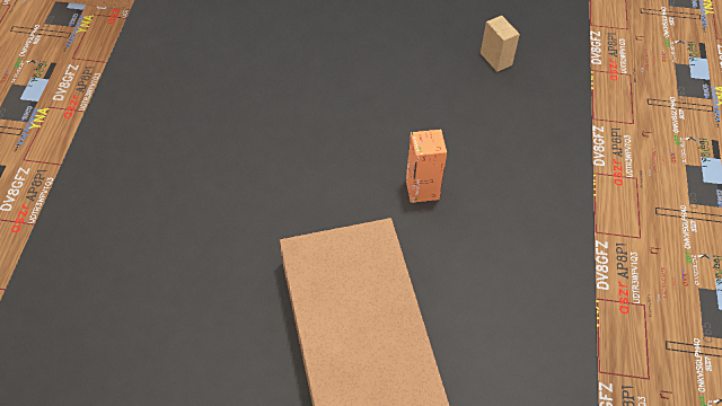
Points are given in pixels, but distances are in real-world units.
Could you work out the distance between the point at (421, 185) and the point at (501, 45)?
0.240 m
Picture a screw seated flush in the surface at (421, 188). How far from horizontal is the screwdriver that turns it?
0°
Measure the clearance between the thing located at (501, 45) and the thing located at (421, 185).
0.198 m
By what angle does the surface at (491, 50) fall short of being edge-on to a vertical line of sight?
0°
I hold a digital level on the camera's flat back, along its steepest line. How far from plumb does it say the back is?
56°
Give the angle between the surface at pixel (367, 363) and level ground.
0°
